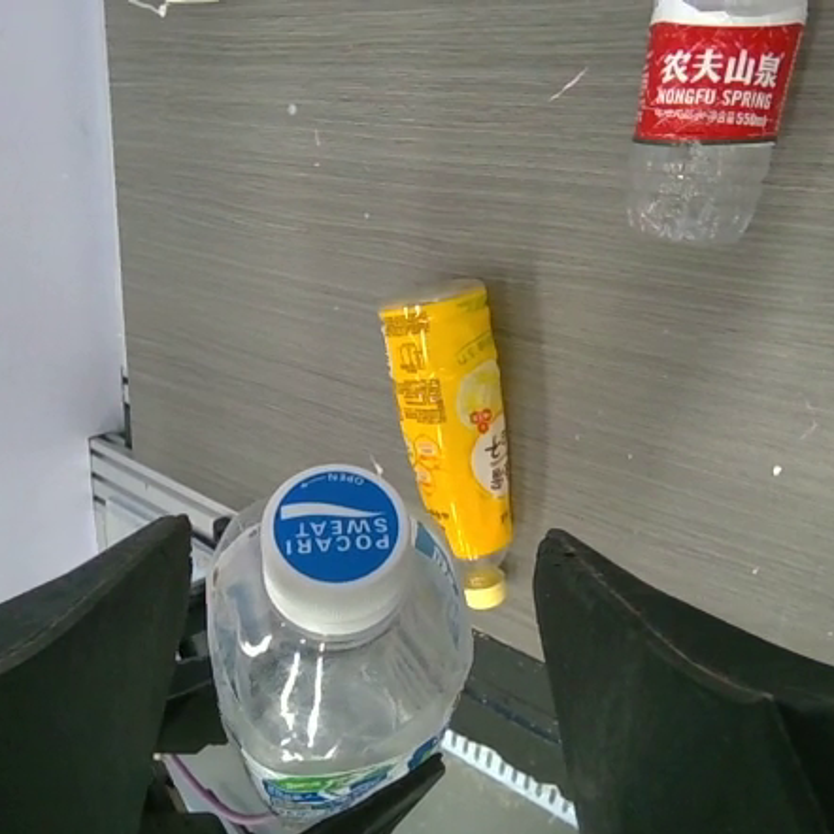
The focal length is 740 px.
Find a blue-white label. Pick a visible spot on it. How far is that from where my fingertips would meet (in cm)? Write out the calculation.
Where the fingertips would meet: pixel (358, 541), depth ≈ 14.9 cm
Blue-white label: pixel (334, 519), depth ≈ 14.6 cm
Ahead = object depth - fingertip depth = 14.6 - 14.9 = -0.3 cm
Right of the fingertips ≈ -0.5 cm
Down from the fingertips ≈ -0.5 cm
Straight-line distance = √(ahead² + right² + down²) = √((-0.3)² + (-0.5)² + (-0.5)²) = 0.8 cm
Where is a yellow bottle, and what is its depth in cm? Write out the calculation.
Location: (438, 338)
Edge pixels: (410, 456), (506, 438)
Size in the image = √((506 - 410)² + (456 - 438)²) = 98 px
Real size ≈ 6.1 cm
Distance = focal length · real size / size in the image = 740 · 6.1 / 98 = 46.1 cm
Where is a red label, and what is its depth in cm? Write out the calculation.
Location: (716, 80)
Edge pixels: (645, 82), (788, 84)
Size in the image = √((788 - 645)² + (84 - 82)²) = 143 px
Real size ≈ 5.9 cm
Distance = focal length · real size / size in the image = 740 · 5.9 / 143 = 30.5 cm
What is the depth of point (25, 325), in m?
0.72
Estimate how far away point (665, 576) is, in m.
0.46
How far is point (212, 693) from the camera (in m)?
0.25
